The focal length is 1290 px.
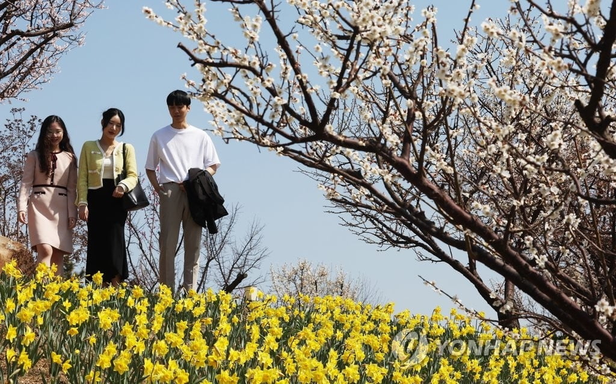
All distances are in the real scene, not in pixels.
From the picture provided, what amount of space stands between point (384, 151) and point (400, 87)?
585mm

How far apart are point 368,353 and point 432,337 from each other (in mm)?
3465

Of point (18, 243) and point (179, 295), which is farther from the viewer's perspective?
point (18, 243)

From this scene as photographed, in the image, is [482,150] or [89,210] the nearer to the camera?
[482,150]

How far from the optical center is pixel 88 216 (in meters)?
14.3

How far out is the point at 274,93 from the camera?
251 inches

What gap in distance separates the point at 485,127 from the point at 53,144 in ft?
23.8

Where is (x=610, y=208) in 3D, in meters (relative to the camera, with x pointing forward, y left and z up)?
(12.23, -2.87, -0.16)

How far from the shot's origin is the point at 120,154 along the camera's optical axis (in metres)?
14.2

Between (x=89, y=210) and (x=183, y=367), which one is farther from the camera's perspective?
(x=89, y=210)

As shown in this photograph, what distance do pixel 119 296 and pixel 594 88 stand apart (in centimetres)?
692

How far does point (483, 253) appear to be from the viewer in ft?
21.9

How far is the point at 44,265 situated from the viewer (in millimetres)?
11641

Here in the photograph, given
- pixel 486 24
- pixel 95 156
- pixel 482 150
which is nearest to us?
pixel 486 24

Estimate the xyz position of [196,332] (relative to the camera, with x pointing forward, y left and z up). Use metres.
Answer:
(8.44, 0.73, -0.92)

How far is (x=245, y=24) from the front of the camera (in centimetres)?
656

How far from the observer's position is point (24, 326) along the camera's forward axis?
28.9 feet

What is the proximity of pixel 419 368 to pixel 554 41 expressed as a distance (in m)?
4.98

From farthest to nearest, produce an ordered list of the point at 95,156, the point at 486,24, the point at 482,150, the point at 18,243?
1. the point at 18,243
2. the point at 95,156
3. the point at 482,150
4. the point at 486,24

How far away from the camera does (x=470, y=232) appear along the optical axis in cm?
650

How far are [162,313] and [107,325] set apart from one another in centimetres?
277

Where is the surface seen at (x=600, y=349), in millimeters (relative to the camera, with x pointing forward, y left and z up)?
(7363, -1670, -901)

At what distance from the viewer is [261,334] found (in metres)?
11.6
